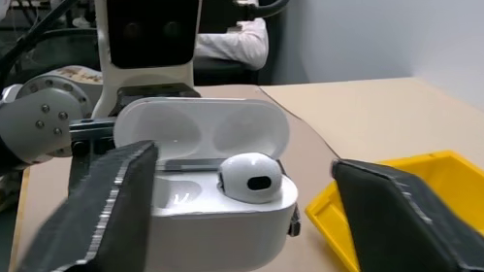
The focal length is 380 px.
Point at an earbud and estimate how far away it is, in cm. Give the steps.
Location: (250, 176)
Opposite edges: (219, 178), (281, 178)
Apparent size = 281 - 219 = 62 px
Actual size ≈ 1.8 cm
Distance from the camera = focal length * actual size / apparent size = 380 * 1.8 / 62 = 11.0 cm
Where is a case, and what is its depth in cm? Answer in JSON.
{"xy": [206, 233], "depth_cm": 10.8}
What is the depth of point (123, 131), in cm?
12.0
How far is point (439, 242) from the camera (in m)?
0.06
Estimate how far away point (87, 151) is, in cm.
15.8
